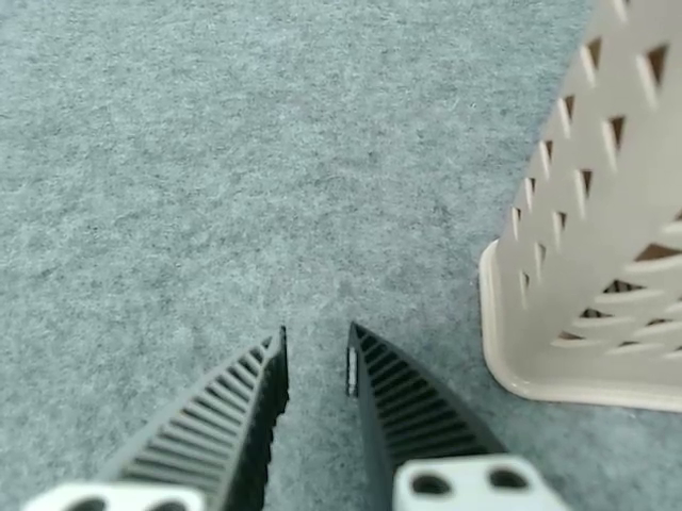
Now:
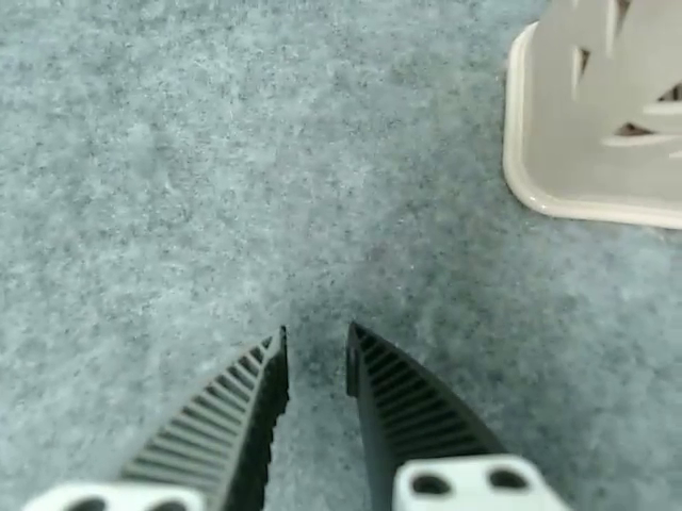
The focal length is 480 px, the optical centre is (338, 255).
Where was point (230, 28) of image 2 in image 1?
[254, 252]
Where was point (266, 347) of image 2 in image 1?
on the gripper
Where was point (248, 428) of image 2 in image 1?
on the gripper
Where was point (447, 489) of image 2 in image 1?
on the gripper
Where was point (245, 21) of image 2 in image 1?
[266, 247]
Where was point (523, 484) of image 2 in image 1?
on the gripper
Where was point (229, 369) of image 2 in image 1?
on the gripper
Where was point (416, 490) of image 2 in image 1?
on the gripper
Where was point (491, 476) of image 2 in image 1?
on the gripper
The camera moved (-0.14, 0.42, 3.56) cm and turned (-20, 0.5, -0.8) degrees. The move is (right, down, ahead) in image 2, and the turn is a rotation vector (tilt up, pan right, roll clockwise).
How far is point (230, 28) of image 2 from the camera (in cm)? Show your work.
Same point in image 1: (254, 252)
Lens distortion: small
With the camera's turn undone = (254, 252) rotated by (20, -0.5, 0.8) degrees = (245, 75)
Disparity in y = 75 - 28 = 47 px
Pixels from centre = 75 - 255 = -180 px
Depth = (focal length * move down - pixels from centre * move ahead) / disparity = (480 * 0.42 - (-180) * 3.56) / 47 = (201.6 - (-640.8)) / 47 = 842.4 / 47 = 17.9 cm
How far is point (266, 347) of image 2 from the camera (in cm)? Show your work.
Same point in image 1: it moves with the camera, so can't triangulate
Depth: about 12.1 cm
